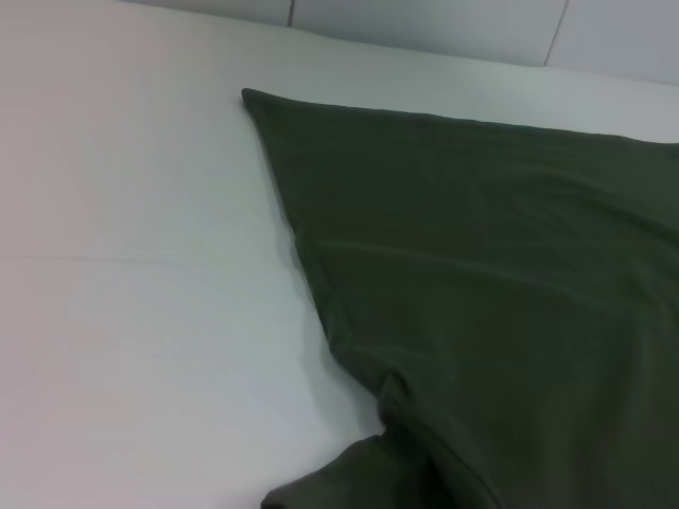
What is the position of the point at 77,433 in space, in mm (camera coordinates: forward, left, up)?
(247, 96, -66)

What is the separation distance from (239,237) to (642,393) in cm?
23.8

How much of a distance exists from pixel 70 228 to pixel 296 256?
0.421ft

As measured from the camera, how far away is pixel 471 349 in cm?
33.5

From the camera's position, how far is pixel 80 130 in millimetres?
477

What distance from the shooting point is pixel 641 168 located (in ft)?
2.113

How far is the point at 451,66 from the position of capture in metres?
0.862

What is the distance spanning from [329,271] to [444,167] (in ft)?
0.711

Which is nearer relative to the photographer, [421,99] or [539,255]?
[539,255]

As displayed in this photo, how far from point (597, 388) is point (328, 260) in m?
0.161

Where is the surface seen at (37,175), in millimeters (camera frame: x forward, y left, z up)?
(410, 185, 52)

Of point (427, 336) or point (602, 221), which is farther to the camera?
point (602, 221)

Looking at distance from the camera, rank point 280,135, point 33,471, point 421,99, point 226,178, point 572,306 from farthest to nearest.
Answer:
point 421,99, point 280,135, point 226,178, point 572,306, point 33,471

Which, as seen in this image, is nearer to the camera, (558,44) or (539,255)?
(539,255)

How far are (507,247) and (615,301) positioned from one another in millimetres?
76

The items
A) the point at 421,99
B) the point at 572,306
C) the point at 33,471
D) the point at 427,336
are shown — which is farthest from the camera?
the point at 421,99

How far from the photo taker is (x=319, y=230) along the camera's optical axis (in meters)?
0.416

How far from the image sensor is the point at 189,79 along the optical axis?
62.3 centimetres

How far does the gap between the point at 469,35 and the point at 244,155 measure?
21.95 inches

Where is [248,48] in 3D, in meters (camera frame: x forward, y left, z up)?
(0.755, 0.097, 0.245)

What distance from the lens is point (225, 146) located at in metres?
0.504

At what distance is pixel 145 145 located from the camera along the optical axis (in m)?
0.478

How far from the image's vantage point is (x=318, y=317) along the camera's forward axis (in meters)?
0.339
